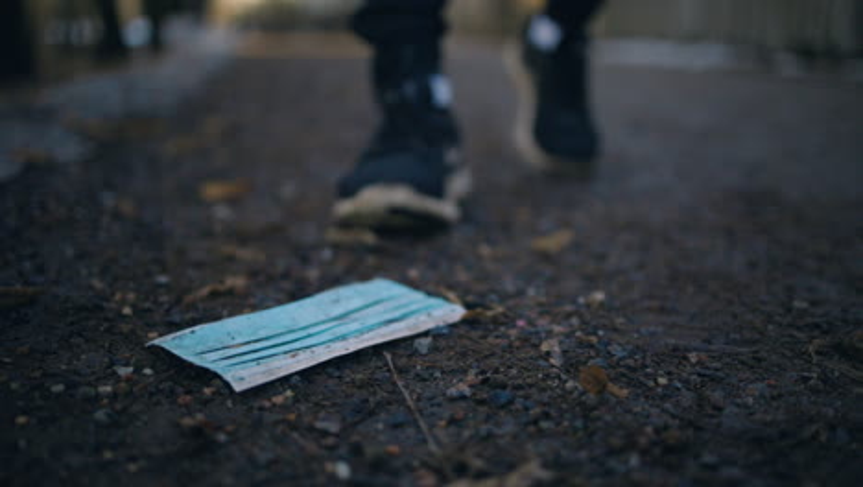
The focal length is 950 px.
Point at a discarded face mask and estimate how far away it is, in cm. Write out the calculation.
Location: (307, 331)
Edge pixels: (148, 345), (461, 308)
Size in pixels = sqrt((461 - 148)**2 + (345 - 308)**2) = 315 px
True size ~ 19.3 cm
Distance from the camera = focal length * true size / size in pixels = 950 * 19.3 / 315 = 58.2 cm
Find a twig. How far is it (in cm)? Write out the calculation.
Location: (413, 408)
Edge pixels: (384, 353), (437, 454)
Size in pixels = sqrt((437 - 384)**2 + (454 - 353)**2) = 114 px
True size ~ 6.0 cm
Distance from the camera = focal length * true size / size in pixels = 950 * 6.0 / 114 = 50.0 cm
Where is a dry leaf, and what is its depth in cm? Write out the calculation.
Location: (220, 288)
Edge pixels: (183, 299), (248, 281)
Size in pixels = sqrt((248 - 183)**2 + (299 - 281)**2) = 67 px
True size ~ 4.7 cm
Distance from the camera = focal length * true size / size in pixels = 950 * 4.7 / 67 = 66.6 cm
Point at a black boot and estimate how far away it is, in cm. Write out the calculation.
Location: (408, 148)
Edge pixels: (397, 225), (421, 45)
Size in pixels = sqrt((421 - 397)**2 + (225 - 45)**2) = 182 px
True size ~ 15.2 cm
Distance from the camera = focal length * true size / size in pixels = 950 * 15.2 / 182 = 79.3 cm
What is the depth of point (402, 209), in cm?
73.4
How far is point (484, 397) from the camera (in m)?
0.530
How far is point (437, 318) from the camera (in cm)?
60.1
